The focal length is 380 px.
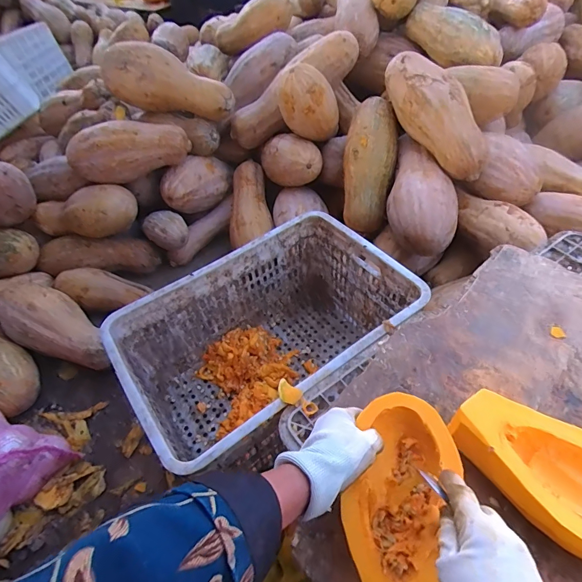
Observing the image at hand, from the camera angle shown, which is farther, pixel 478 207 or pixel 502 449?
pixel 478 207

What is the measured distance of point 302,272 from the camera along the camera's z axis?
0.968 meters

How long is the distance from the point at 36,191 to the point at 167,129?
1.284 feet

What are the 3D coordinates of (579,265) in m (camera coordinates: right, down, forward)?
(0.522, -0.047, 0.694)

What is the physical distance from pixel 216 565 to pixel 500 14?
1469 mm

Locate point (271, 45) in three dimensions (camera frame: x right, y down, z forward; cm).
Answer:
(-5.3, -67.7, 105.7)

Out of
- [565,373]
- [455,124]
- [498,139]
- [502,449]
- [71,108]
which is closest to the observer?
[502,449]

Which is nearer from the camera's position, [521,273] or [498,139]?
[521,273]

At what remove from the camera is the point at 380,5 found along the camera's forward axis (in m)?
1.024

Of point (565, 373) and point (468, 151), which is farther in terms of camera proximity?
point (468, 151)

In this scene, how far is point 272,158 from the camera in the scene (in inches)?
41.33

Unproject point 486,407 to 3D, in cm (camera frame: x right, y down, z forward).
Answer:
(22.8, 13.6, 44.6)

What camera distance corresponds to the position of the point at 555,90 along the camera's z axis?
1130 millimetres

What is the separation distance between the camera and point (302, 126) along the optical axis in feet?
3.146

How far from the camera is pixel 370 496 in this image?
1.353ft

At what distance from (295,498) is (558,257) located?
0.661 meters

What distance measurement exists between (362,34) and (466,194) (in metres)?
0.520

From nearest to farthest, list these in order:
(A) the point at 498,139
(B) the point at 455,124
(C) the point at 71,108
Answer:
1. (B) the point at 455,124
2. (A) the point at 498,139
3. (C) the point at 71,108

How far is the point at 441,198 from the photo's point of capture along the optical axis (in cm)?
84.0

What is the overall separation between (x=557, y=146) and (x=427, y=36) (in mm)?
476

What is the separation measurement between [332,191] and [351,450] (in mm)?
832

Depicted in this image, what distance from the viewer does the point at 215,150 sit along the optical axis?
43.39 inches

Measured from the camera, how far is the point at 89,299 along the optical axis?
3.153ft
